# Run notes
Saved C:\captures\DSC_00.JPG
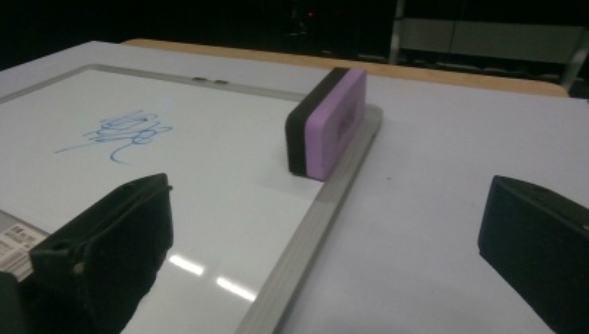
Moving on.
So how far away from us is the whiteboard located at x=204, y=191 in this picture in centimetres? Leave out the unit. 23.7
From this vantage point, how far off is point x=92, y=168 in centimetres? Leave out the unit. 26.8
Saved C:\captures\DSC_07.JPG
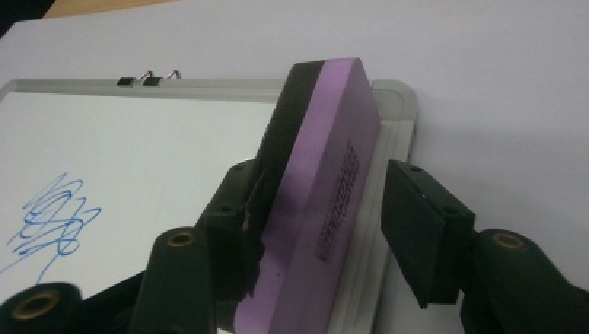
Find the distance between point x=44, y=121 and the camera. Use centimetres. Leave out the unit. 29.4
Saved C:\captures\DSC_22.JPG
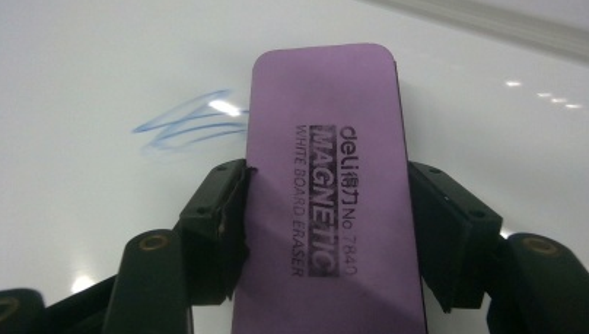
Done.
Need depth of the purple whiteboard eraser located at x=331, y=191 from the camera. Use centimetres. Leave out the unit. 8.3
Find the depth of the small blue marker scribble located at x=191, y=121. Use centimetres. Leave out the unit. 14.2
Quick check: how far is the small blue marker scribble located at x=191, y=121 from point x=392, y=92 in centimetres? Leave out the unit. 9.0
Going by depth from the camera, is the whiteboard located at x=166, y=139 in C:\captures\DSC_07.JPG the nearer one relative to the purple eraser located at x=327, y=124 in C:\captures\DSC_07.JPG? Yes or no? no
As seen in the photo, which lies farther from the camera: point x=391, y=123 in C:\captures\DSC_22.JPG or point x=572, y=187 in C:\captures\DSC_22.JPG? point x=572, y=187 in C:\captures\DSC_22.JPG
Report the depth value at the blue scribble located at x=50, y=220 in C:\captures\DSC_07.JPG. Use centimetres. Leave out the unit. 22.7
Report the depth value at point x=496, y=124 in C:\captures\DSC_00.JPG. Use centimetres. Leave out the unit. 30.7
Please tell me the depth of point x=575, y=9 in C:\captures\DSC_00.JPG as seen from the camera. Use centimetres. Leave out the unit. 130.6
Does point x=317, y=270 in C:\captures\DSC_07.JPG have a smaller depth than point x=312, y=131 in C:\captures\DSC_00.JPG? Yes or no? yes
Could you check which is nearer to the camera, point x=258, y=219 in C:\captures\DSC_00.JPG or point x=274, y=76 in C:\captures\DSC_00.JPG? point x=258, y=219 in C:\captures\DSC_00.JPG
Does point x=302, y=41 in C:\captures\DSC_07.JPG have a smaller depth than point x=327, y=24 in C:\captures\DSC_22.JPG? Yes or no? no
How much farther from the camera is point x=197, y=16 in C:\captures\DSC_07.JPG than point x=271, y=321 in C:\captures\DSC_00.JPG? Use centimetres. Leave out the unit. 13.9
